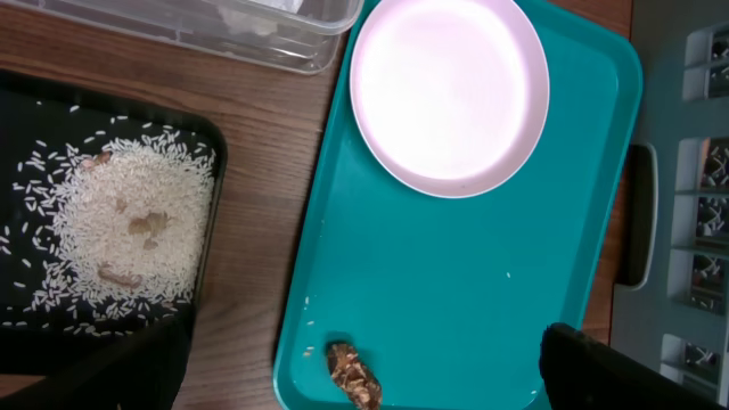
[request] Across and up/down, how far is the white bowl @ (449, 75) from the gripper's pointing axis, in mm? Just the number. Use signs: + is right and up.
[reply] [74, 32]
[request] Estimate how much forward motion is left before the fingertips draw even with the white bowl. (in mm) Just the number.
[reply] 273
